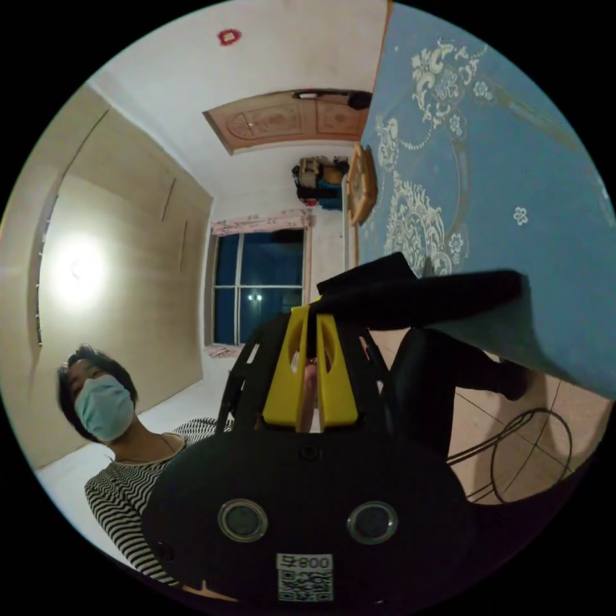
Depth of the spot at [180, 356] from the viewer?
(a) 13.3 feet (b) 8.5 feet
a
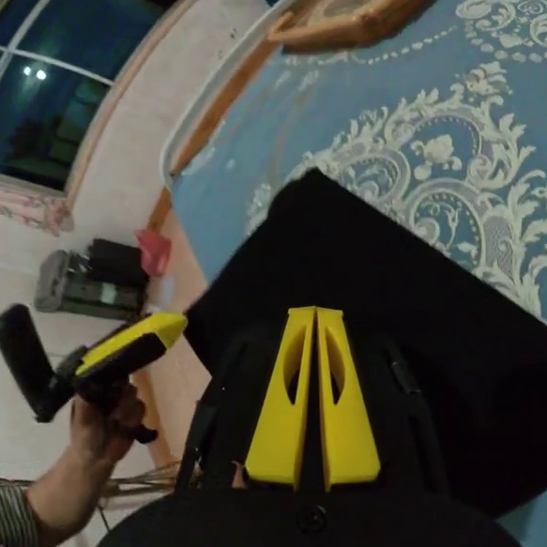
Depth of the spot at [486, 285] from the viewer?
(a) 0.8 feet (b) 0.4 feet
a
